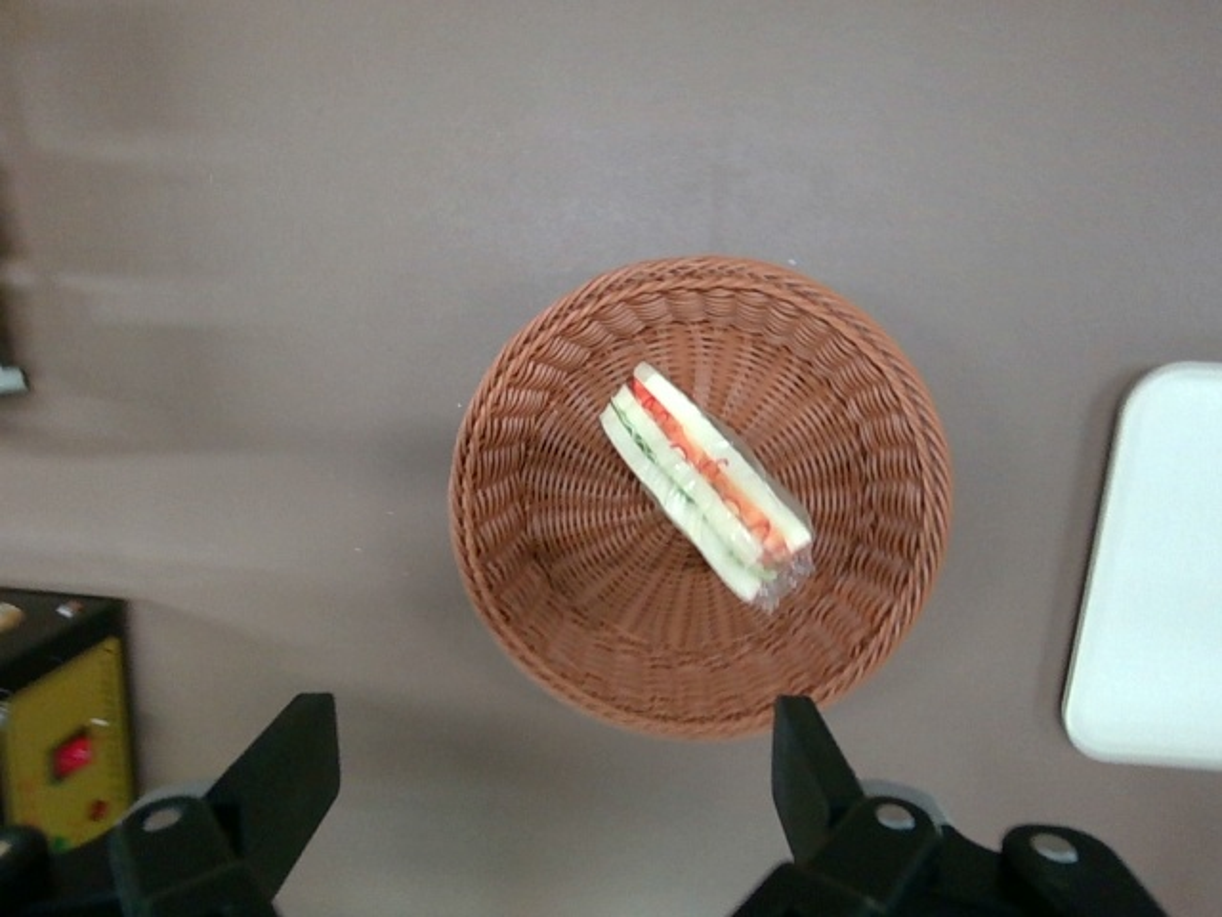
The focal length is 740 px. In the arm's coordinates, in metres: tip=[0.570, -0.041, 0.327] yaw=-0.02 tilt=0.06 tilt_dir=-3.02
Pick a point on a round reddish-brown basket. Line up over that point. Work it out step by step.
Round reddish-brown basket: at (592, 591)
Going straight down, the gripper lands at: (625, 466)
Gap right in the image: about -0.022 m
Gap up in the image: about -0.086 m
Image right, in the arm's axes = (cos(yaw), sin(yaw)) = (cos(-0.02), sin(-0.02)) = (1.000, -0.020)
Image up, in the arm's axes = (-sin(yaw), cos(yaw)) = (0.020, 1.000)
Move = gap right * image right + gap up * image up = -0.022 * (1.000, -0.020) + (-0.086) * (0.020, 1.000) = (-0.024, -0.086) m
Goal = tip + move = (0.570, -0.041) + (-0.024, -0.086) = (0.546, -0.127) m
Length of the move = sqrt((-0.024)^2 + (-0.086)^2) = 0.089 m
Lined up before moving (within 0.02 m)? 0.089 >= 0.02, so no
